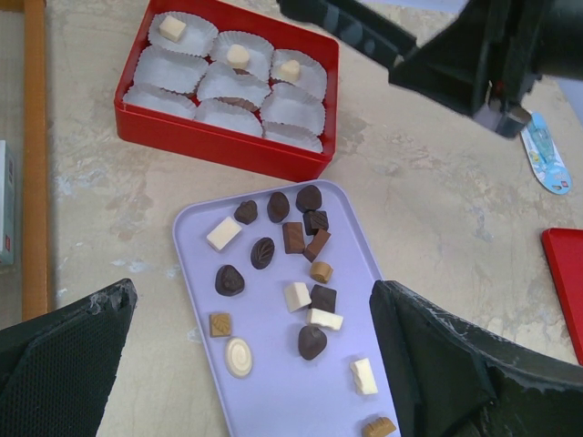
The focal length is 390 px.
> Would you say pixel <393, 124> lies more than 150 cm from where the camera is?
No
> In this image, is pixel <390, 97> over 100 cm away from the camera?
No
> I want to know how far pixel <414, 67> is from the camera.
About 29.3 cm
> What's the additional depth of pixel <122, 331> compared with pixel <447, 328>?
About 3.5 cm
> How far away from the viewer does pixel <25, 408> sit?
About 8.2 cm
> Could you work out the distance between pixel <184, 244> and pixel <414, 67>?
About 27.7 cm
